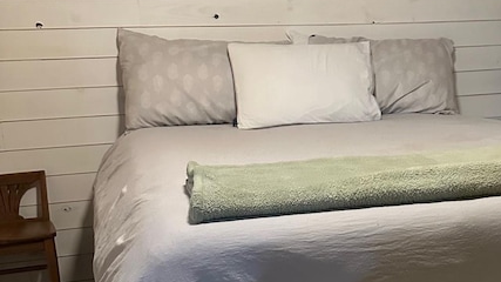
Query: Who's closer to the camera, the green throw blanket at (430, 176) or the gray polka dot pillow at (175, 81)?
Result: green throw blanket
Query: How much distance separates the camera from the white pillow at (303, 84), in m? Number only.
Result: 3.205
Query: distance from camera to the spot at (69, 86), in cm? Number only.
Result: 338.2
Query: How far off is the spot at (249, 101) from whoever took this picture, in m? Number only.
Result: 3.170
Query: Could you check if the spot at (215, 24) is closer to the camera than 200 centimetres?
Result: no
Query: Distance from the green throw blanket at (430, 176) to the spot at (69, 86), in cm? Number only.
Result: 176.1
